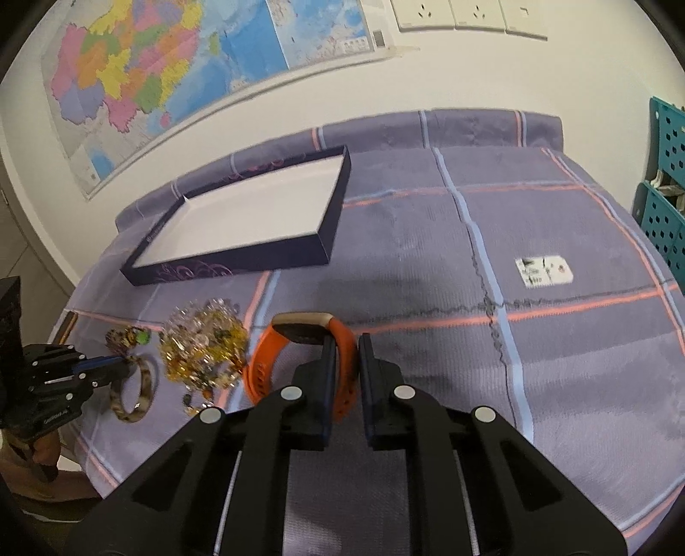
**Question:** Report the depth value at the point at column 515, row 91. Report lengths in centimeters.
**Answer:** 27.8 centimeters.

**Question:** Please tell me the depth of the point at column 390, row 79 as seen from the camera. Report lengths in centimeters.
**Answer:** 31.5 centimeters.

**Question:** Depth-wise, the point at column 286, row 140 or the point at column 396, row 193: which comes first?
**Answer:** The point at column 396, row 193.

